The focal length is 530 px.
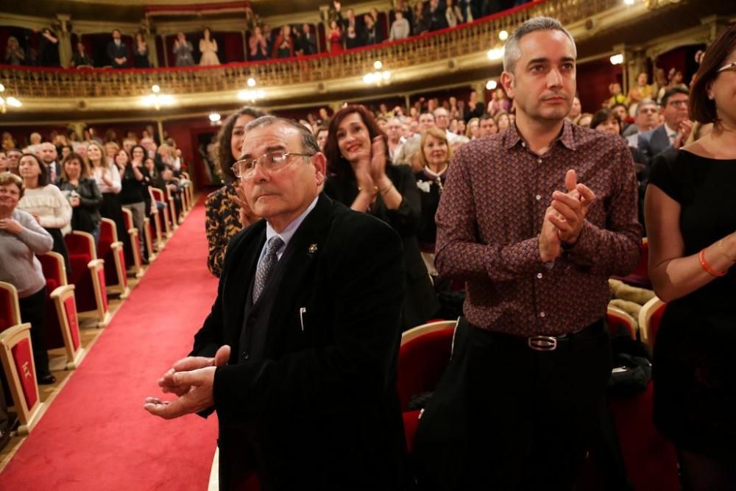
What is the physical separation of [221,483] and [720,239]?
130 centimetres

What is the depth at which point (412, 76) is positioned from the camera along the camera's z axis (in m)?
13.9

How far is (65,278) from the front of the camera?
12.9 feet

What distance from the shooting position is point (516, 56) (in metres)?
1.38

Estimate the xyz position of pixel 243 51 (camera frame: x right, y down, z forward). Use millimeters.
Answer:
(-4233, -6593, 17938)

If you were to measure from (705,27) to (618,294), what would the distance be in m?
8.43

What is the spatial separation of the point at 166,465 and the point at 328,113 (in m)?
14.2

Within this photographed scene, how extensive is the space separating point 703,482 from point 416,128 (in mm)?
6814

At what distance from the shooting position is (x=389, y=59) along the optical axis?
14180 mm

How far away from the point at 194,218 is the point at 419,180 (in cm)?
807

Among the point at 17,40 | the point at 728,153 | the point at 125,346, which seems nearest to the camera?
the point at 728,153

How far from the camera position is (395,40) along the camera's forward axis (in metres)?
14.2

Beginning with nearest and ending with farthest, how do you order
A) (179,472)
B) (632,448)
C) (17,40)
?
(632,448) → (179,472) → (17,40)

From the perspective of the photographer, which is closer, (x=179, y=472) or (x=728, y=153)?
(x=728, y=153)

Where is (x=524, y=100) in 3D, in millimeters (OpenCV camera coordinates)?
(405, -376, 1369)

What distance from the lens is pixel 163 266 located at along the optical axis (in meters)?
6.66

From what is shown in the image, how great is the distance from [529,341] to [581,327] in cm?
14

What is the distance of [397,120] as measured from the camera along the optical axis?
526 cm

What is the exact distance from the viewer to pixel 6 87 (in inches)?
514

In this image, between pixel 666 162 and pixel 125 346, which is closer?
pixel 666 162

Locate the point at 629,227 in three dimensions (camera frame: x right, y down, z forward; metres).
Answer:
(0.66, -0.05, 1.32)

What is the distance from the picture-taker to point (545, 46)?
4.35 feet

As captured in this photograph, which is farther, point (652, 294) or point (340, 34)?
point (340, 34)
